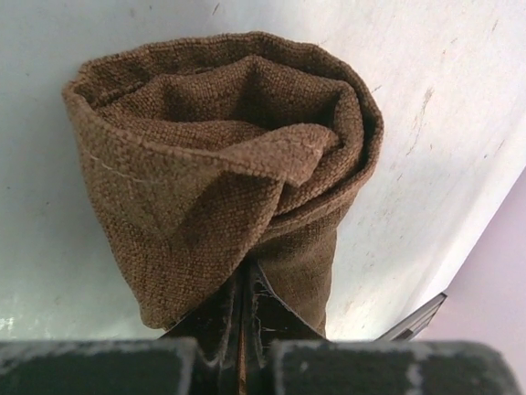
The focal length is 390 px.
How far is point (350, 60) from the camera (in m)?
0.145
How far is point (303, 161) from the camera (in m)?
0.083
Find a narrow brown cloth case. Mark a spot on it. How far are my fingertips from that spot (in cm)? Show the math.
Where the fingertips would meet: at (243, 268), depth ~ 14.9 cm
Narrow brown cloth case: at (227, 122), depth ~ 9.6 cm
Forward = object depth - fingertip depth = 9.6 - 14.9 = -5.3 cm
Right of the fingertips ~ -0.3 cm
Down from the fingertips ~ -4.2 cm
Distance = sqrt(forward**2 + right**2 + down**2) = sqrt((-5.3)**2 + (-0.3)**2 + (-4.2)**2) = 6.8 cm
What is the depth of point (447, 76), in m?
0.218
